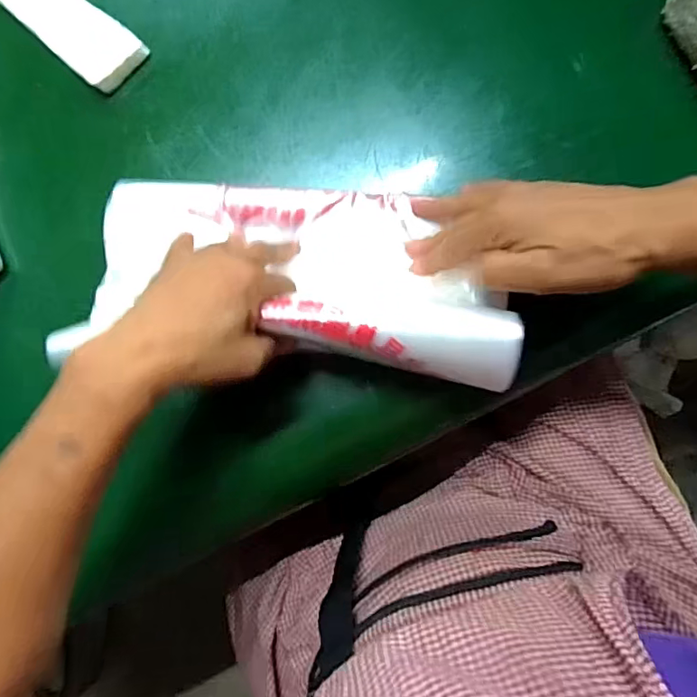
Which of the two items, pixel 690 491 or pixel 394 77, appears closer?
pixel 394 77

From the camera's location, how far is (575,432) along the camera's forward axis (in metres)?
0.454

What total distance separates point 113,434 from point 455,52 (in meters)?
0.360

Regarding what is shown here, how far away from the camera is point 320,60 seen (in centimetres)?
39.8

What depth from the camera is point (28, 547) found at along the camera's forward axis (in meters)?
0.232

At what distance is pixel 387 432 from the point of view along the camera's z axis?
0.397 metres

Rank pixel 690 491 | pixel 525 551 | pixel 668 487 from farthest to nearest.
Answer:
pixel 690 491 > pixel 668 487 > pixel 525 551

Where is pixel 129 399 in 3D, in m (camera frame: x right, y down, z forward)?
(-0.110, 0.024, 0.254)

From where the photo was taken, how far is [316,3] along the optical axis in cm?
40.2

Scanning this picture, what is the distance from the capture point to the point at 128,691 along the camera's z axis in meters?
1.060

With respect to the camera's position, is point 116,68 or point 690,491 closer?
point 116,68

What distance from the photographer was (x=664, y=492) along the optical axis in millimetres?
444

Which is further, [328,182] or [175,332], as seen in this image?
[328,182]

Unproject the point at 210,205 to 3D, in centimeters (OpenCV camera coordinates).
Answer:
(-10.7, -11.1, 38.5)

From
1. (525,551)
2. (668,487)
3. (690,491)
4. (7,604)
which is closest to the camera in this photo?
(7,604)

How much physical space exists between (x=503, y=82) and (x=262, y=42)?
0.193 metres

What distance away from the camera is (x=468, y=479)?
49.4 centimetres

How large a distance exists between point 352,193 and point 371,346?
136mm

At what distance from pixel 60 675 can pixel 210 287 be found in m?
1.157

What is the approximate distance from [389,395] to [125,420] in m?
0.184

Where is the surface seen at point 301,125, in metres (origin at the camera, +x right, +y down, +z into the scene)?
(-0.039, -0.178, 0.398)

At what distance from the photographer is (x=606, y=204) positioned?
27.2 centimetres

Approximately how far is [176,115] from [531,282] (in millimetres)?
310
